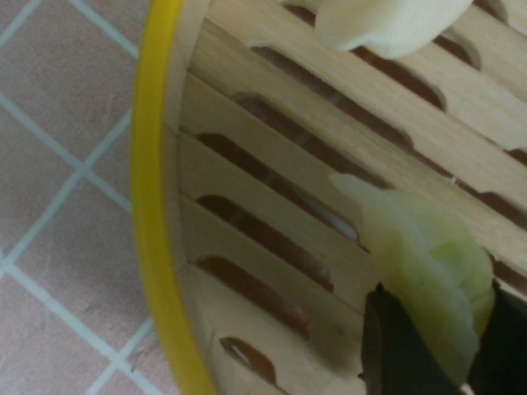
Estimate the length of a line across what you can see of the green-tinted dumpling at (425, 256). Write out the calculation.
Physical size ≈ 2.3 cm
Edge pixels: (384, 287), (466, 227)
Size in the image = sqrt((466 - 384)^2 + (287 - 227)^2) = 102 px
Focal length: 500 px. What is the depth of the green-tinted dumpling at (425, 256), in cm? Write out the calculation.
Depth = focal length * physical size / size in the image = 500 * 2.3 / 102 = 11.3 cm
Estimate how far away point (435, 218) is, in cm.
11.8
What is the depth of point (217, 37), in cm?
13.2
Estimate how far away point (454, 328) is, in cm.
10.5
